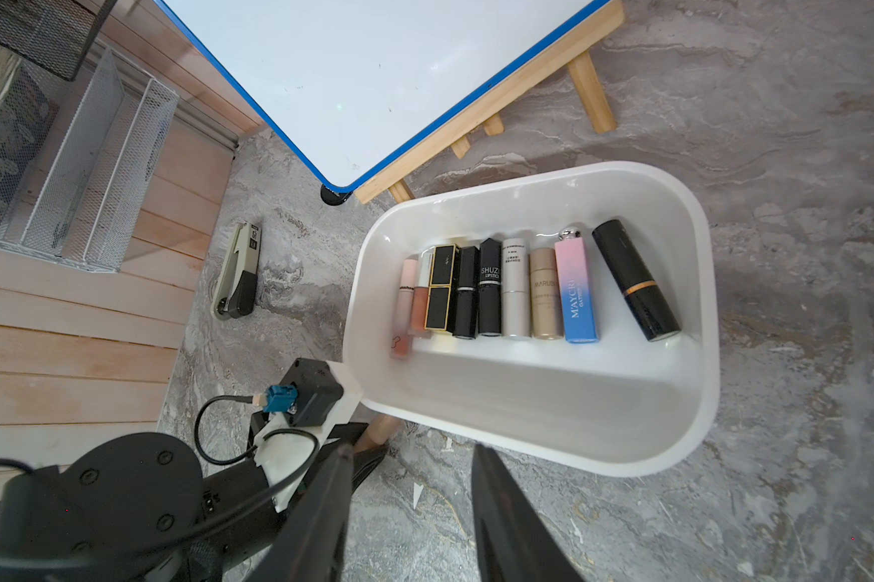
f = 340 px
### Should the end effector go left or right so it's aligned with the white storage box located at column 609, row 408?
For the white storage box located at column 609, row 408, it's right.

### For this image, determine the depth of the white storage box located at column 609, row 408.
The white storage box located at column 609, row 408 sits about 21.9 cm away.

